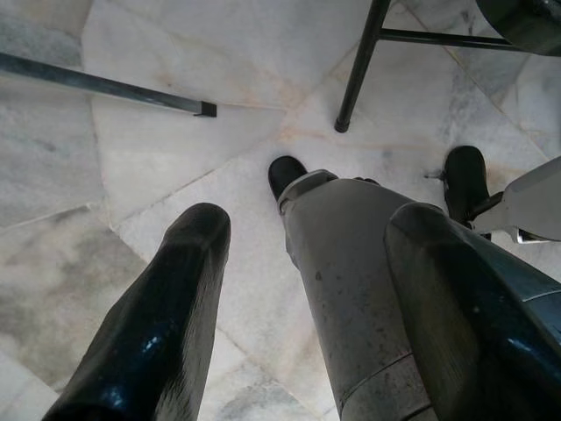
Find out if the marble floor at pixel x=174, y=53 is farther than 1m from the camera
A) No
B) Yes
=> A
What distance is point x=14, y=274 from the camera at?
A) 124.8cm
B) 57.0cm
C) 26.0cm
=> B
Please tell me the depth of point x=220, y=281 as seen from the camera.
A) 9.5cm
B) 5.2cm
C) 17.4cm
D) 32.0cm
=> A
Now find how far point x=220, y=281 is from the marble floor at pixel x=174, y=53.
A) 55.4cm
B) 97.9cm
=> A
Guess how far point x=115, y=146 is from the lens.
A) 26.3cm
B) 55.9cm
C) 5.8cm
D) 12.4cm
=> B
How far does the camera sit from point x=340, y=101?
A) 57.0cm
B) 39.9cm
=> A
